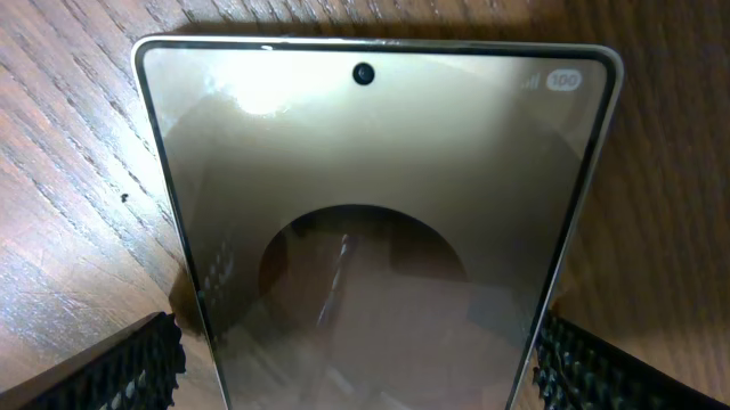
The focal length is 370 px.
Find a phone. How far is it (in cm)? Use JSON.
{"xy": [379, 161], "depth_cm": 7.0}
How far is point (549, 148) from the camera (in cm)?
6.7
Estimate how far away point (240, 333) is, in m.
0.095
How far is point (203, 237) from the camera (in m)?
0.081
